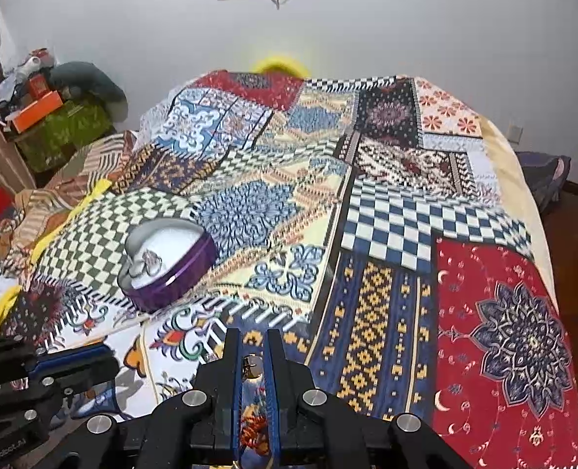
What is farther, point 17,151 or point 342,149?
point 17,151

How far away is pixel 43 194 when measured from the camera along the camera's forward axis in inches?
29.91

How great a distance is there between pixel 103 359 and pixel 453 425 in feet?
0.71

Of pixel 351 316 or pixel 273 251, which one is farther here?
pixel 273 251

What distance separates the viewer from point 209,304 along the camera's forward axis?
0.21m

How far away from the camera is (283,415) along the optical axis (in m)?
0.07

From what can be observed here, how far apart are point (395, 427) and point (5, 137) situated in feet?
6.56

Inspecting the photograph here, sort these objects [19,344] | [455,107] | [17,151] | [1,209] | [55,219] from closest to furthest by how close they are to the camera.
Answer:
[19,344]
[455,107]
[55,219]
[1,209]
[17,151]

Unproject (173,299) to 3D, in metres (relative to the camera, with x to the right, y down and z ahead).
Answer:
(-0.105, 0.059, 0.259)

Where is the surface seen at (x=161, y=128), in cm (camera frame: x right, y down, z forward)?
(-23.6, -20.9, 52.1)

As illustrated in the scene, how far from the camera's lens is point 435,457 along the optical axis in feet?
0.17

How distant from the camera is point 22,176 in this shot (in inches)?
49.18

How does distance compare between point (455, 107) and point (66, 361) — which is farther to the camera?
point (455, 107)

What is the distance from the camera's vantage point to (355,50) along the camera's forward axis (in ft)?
3.72

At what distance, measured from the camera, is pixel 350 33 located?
3.553 feet

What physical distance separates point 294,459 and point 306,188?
0.29 metres

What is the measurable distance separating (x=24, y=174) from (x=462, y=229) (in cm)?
201.0

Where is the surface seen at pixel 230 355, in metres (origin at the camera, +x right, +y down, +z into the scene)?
(-0.019, 0.041, 0.095)

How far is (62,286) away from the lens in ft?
0.95

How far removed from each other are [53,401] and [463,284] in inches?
11.74

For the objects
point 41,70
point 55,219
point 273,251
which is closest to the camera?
point 273,251

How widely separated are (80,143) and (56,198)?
70.8cm

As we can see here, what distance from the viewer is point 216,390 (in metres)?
0.08
